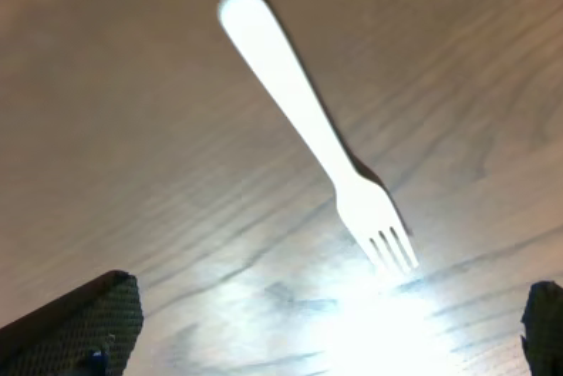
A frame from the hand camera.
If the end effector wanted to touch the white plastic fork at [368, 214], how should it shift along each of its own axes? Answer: Right 0.020 m / down 0.059 m / forward 0.127 m.
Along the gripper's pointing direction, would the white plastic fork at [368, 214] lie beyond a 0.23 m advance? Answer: No.
